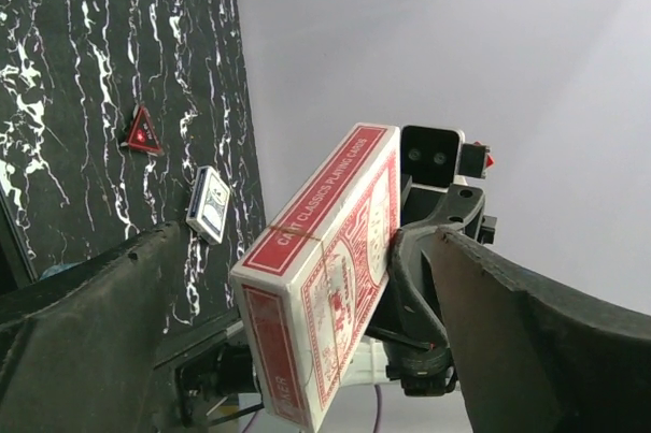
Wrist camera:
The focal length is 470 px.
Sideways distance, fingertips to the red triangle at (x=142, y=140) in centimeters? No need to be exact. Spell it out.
left nineteen centimetres
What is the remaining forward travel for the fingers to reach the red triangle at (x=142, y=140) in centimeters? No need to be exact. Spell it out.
thirty centimetres
